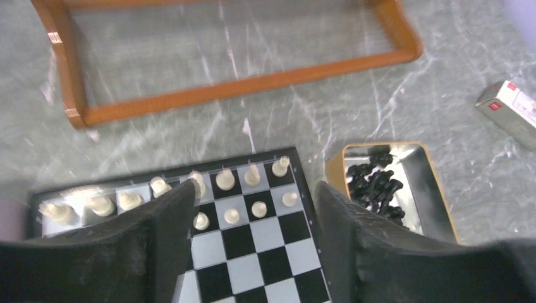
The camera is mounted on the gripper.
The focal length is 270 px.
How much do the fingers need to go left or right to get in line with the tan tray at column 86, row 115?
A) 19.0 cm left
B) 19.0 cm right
A
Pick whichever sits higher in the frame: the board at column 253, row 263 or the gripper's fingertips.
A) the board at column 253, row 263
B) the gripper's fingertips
B
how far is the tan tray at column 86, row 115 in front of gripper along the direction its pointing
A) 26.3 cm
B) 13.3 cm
B
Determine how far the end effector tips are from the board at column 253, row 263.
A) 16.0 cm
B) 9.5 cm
A
